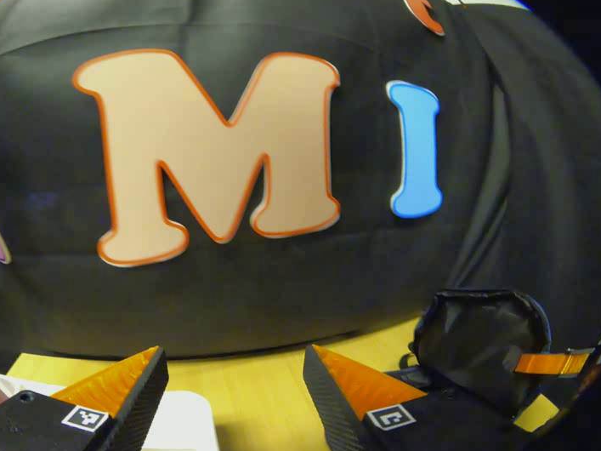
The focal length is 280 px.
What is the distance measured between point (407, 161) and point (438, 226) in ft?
0.626

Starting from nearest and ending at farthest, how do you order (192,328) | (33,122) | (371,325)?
(33,122) < (192,328) < (371,325)

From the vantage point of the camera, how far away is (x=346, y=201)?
1.384 ft

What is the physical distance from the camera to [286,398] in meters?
0.419

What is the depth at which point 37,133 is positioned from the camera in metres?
0.217

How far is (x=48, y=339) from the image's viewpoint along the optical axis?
1.057 ft

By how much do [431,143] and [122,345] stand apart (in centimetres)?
72.7

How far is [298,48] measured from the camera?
313mm

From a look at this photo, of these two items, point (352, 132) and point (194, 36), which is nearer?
point (194, 36)

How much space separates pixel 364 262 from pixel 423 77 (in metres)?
0.426

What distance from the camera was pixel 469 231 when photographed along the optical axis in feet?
1.964

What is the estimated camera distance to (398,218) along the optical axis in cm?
48.2

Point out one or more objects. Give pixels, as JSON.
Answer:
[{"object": "white bookshelf", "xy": [182, 443]}]

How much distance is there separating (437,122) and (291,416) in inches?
26.44

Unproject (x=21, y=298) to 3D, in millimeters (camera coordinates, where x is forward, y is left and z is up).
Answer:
(274, 487, -149)

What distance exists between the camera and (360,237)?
46.1 cm

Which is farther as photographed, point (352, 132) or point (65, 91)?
point (352, 132)

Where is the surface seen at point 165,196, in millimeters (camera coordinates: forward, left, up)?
(302, 164, 43)
